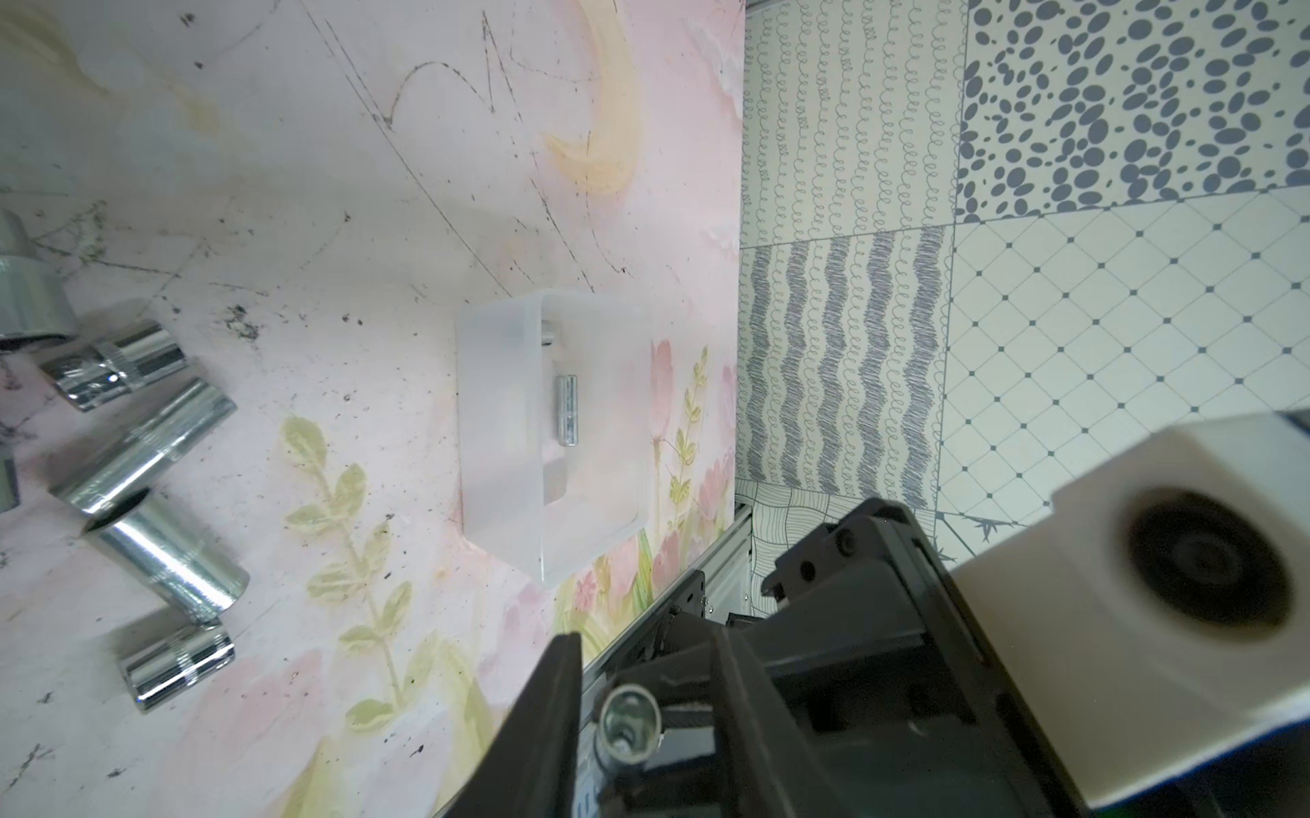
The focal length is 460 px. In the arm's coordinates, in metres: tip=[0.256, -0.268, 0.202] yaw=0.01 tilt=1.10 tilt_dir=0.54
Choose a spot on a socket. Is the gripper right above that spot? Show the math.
Socket: pixel (630, 721)
Going straight down, the gripper lands at: (260, 531)
Error right in the picture ≈ -0.003 m
Error up in the picture ≈ -0.011 m
Picture right, in the arm's axes = (cos(yaw), sin(yaw)) = (cos(0.01), sin(0.01)) = (1.000, 0.010)
Picture up, in the arm's axes = (-sin(yaw), cos(yaw)) = (-0.010, 1.000)
Move = error right × picture right + error up × picture up = -0.003 × (1.000, 0.010) + (-0.011) × (-0.010, 1.000) = (-0.003, -0.011) m
New position = tip + move = (0.256, -0.268) + (-0.003, -0.011) = (0.253, -0.279) m
Distance to move = √((-0.003)² + (-0.011)²) = 0.011 m
Lined up (within 0.02 m)? 0.011 < 0.02, so yes
